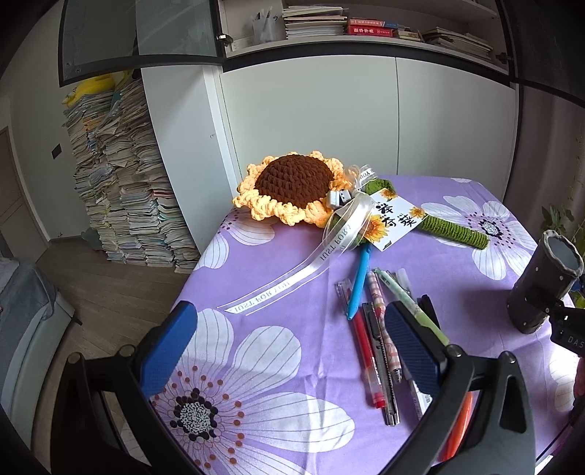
How long would a straight line from the card at pixel (395, 219) to the table at pixel (256, 358) be? 242 mm.
How long would a straight line from the blue pen at pixel (358, 281) to the white cupboard at pixel (366, 117) be? 543 mm.
How long would a straight line from the point at (486, 250) to the point at (353, 80) be? 540 mm.
How long would a straight line from the green pen at pixel (413, 303) to the crochet sunflower at pixel (293, 186) be? 226 mm.
How long would a straight line from the point at (310, 46) to the point at (187, 407) be? 780 mm.
How long would a straight line from the point at (236, 405) to the red pen at pixel (366, 362) be? 118 mm.
How far into the scene is the red pen at pixel (366, 362), counting from the camera? 164 mm.
The card at pixel (395, 219): more than 100 mm from the lens or not? Reply YES or NO. YES.
